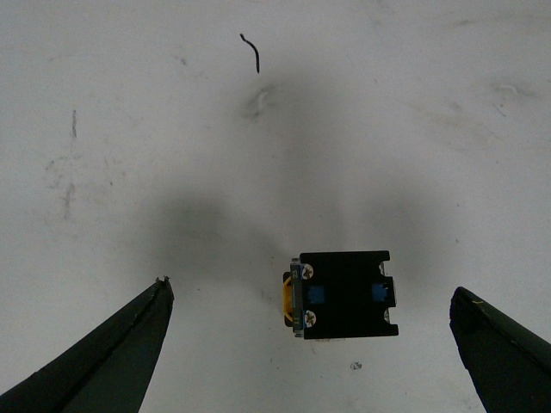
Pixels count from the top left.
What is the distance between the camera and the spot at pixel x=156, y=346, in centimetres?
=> It's roughly 9.1 cm from the lens.
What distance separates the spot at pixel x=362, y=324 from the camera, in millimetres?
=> It's roughly 114 mm from the lens.
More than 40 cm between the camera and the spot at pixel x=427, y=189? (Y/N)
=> N
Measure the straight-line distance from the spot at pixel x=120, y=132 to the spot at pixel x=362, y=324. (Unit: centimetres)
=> Approximately 18.3 cm.
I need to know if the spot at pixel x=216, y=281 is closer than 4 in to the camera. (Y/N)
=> N
